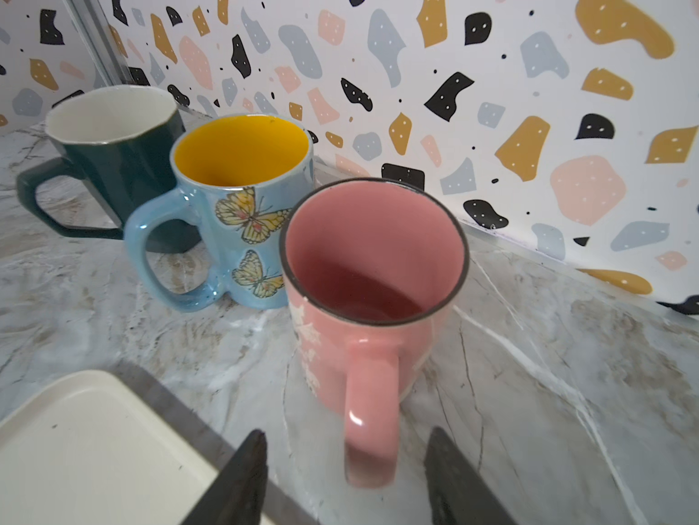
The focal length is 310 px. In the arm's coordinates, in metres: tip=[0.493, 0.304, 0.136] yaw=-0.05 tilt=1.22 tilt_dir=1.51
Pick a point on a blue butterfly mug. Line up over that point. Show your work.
Blue butterfly mug: pixel (243, 203)
Going straight down, the gripper lands at: (342, 455)
Gap right in the image ~ -0.055 m
Gap up in the image ~ 0.114 m
Image right, in the arm's axes = (cos(yaw), sin(yaw)) = (cos(-0.05), sin(-0.05)) = (0.999, -0.050)
Image up, in the arm's axes = (-sin(yaw), cos(yaw)) = (0.050, 0.999)
Move = gap right * image right + gap up * image up = -0.055 * (0.999, -0.050) + 0.114 * (0.050, 0.999) = (-0.049, 0.117) m
Goal = tip + move = (0.493, 0.304) + (-0.049, 0.117) = (0.444, 0.421) m
Length of the move = sqrt((-0.049)**2 + 0.117**2) = 0.127 m
Already lined up (within 0.02 m)? 0.127 >= 0.02, so no
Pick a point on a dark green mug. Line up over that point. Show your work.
Dark green mug: pixel (115, 142)
Going straight down, the gripper lands at: (342, 455)
Gap right in the image ~ -0.143 m
Gap up in the image ~ 0.162 m
Image right, in the arm's axes = (cos(yaw), sin(yaw)) = (cos(-0.05), sin(-0.05)) = (0.999, -0.050)
Image up, in the arm's axes = (-sin(yaw), cos(yaw)) = (0.050, 0.999)
Move = gap right * image right + gap up * image up = -0.143 * (0.999, -0.050) + 0.162 * (0.050, 0.999) = (-0.135, 0.169) m
Goal = tip + move = (0.493, 0.304) + (-0.135, 0.169) = (0.358, 0.473) m
Length of the move = sqrt((-0.135)**2 + 0.169**2) = 0.216 m
Already lined up (within 0.02 m)? 0.216 >= 0.02, so no
